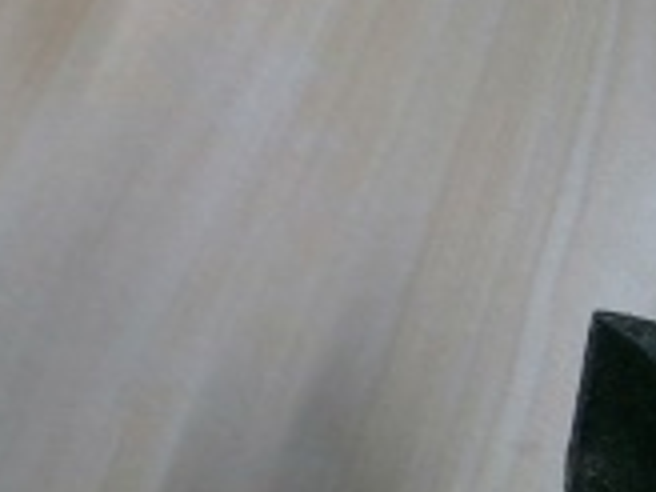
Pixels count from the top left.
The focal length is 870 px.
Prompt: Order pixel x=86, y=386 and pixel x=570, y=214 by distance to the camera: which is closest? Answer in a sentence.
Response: Comparing pixel x=86, y=386 and pixel x=570, y=214, the smaller distance from the camera belongs to pixel x=86, y=386.

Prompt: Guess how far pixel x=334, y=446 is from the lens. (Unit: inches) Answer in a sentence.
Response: The depth of pixel x=334, y=446 is 6.1 in.

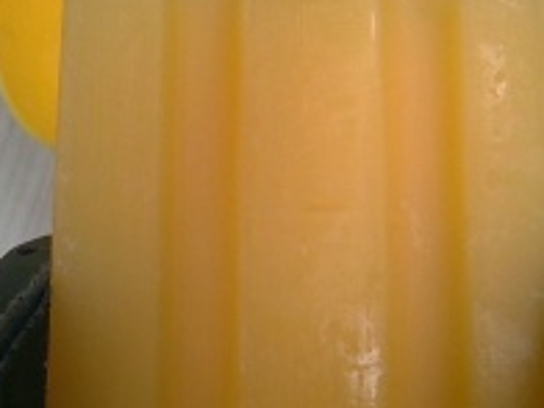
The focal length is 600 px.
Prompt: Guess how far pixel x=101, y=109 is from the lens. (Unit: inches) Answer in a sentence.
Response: The depth of pixel x=101, y=109 is 3.0 in.

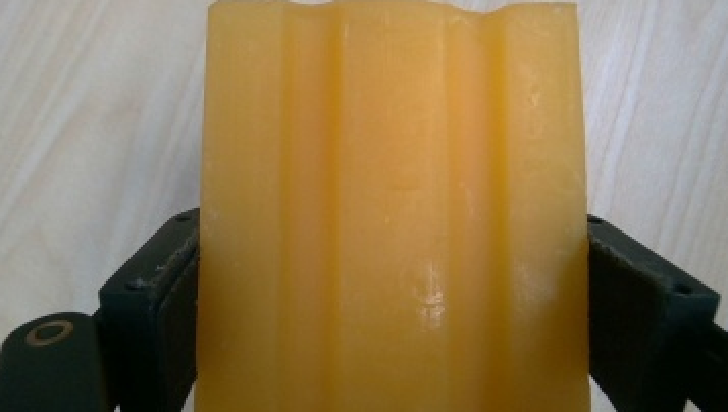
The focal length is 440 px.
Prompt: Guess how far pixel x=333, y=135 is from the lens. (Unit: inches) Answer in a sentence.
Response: The depth of pixel x=333, y=135 is 3.0 in.

